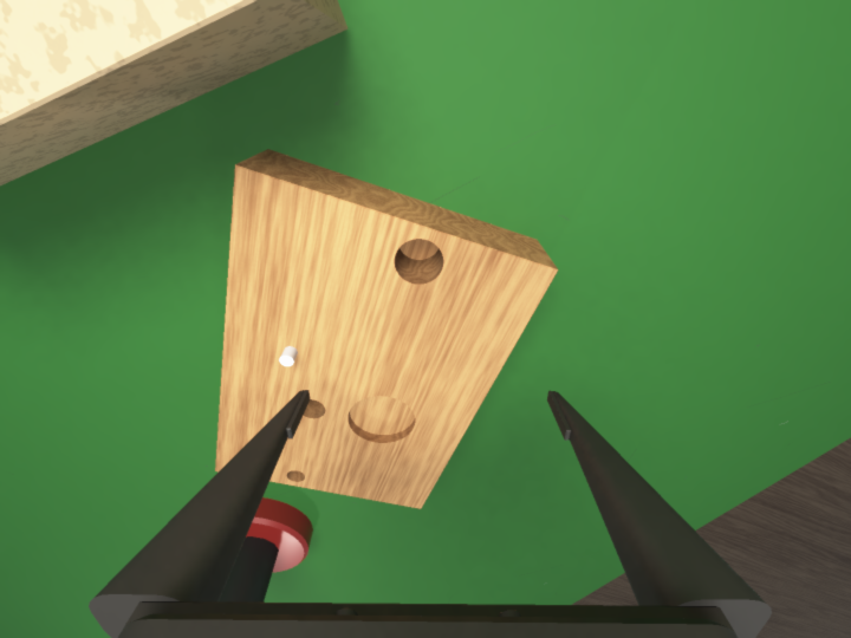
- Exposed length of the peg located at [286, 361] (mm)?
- 7 mm
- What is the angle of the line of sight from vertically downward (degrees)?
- 33°
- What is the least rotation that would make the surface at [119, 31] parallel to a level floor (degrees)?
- 0°
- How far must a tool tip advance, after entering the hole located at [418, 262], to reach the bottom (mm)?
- 27 mm
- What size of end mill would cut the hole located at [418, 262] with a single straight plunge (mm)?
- 21 mm
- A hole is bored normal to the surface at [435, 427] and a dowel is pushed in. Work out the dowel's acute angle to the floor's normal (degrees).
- 0°
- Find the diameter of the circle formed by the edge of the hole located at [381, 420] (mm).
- 39 mm
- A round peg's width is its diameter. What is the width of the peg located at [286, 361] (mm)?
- 7 mm
